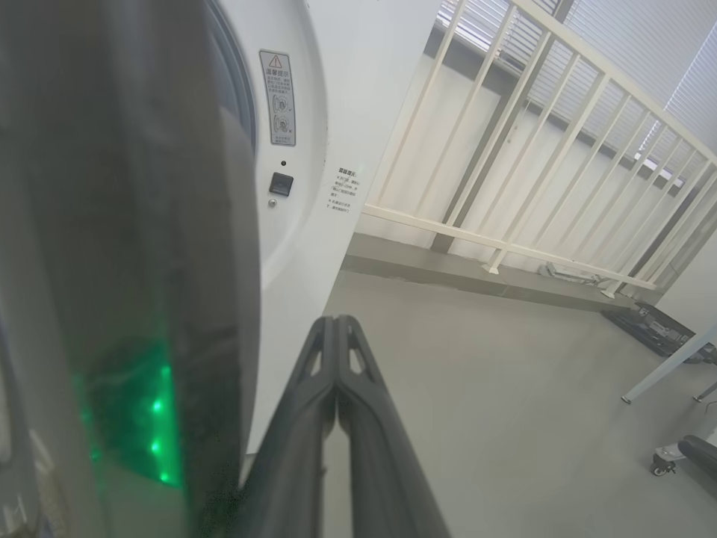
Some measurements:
**Question:** Compute the norm of the vector from the spot at pixel [619, 453] to the spot at pixel [644, 265]. Give it in cm. Roughly is fine. Just the number.
**Answer:** 152

**Question:** Compute the norm of the vector from the spot at pixel [523, 322] to the spot at pixel [452, 393]. Give it in cm. Roughly is fine. Just the number.
**Answer:** 71

**Question:** Compute the norm of the vector from the spot at pixel [482, 327] to the spot at pixel [484, 308]. Give it in cm. Roughly is fine. Just the number.
**Answer:** 17

**Question:** From the camera, how far is the spot at pixel [482, 327] (cm)? Roughly is fine. Just the number.
**Answer:** 134

**Question:** I'm trying to figure out how much farther back the spot at pixel [644, 265] is than the spot at pixel [523, 322]. Any idea (cm)? Roughly is fine. Just the number.
**Answer:** 58

**Question:** Give me the depth of the spot at pixel [484, 308]. Give it in cm. Roughly is fine. Just the number.
**Answer:** 150

**Question:** What's the distance to the spot at pixel [540, 319] from the camera position (cm)? Roughly is fine. Just the number.
**Answer:** 161

